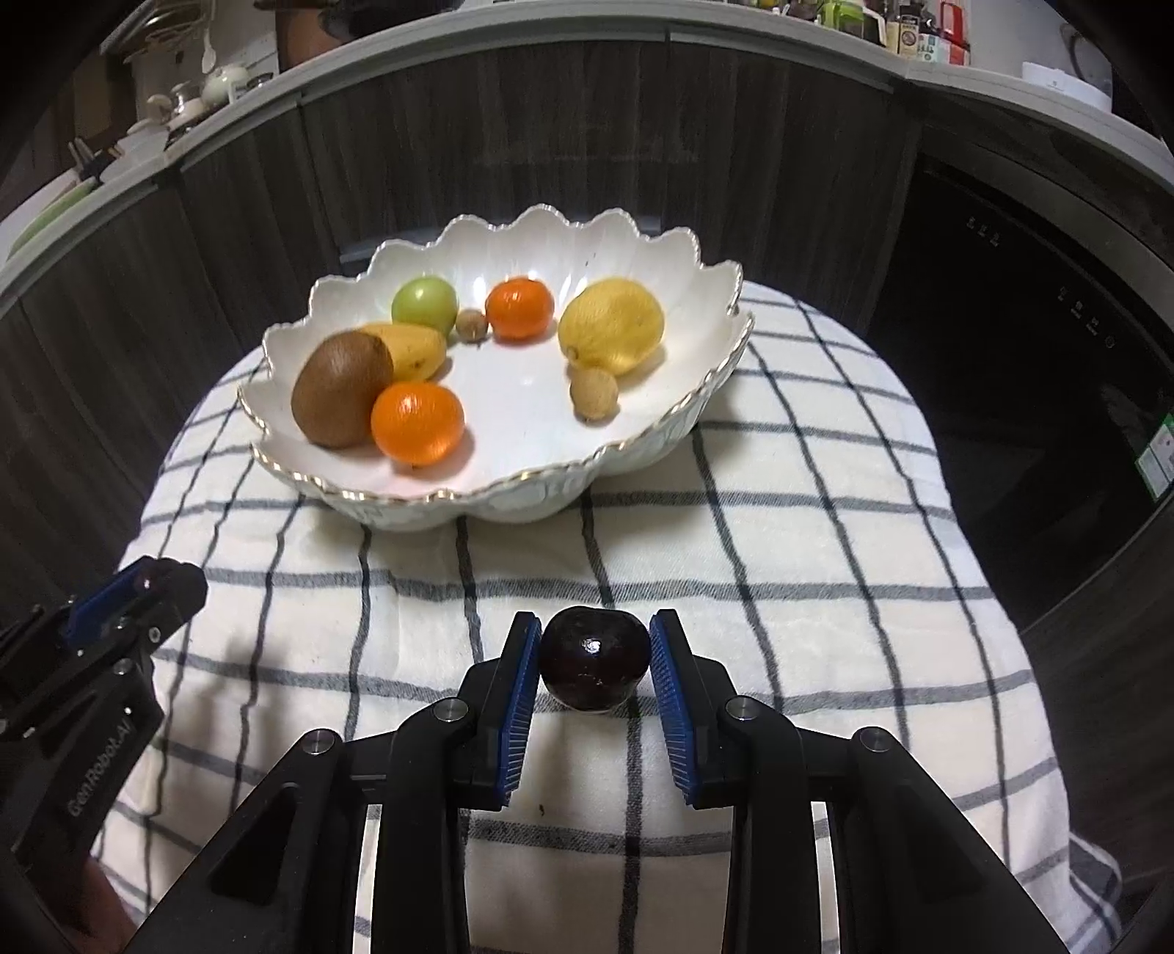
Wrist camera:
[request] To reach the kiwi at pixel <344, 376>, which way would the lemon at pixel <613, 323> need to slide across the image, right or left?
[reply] left
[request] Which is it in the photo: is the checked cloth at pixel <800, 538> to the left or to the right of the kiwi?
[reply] right
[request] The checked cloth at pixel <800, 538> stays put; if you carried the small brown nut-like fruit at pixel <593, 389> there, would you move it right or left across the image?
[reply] right
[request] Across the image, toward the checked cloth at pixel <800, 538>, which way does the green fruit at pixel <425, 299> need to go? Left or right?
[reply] right
